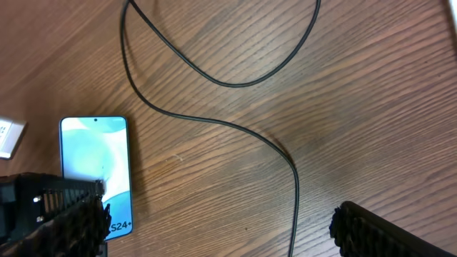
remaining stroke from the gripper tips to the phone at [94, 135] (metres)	0.200
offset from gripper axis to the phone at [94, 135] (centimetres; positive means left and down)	17.6, 6.6
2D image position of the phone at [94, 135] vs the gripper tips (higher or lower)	higher
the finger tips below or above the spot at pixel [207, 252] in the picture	above
